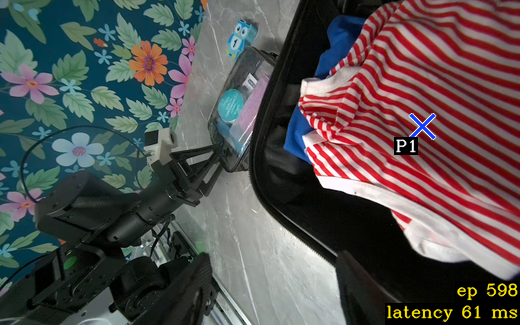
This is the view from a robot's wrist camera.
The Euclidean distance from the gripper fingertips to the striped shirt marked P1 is 16.0 cm.
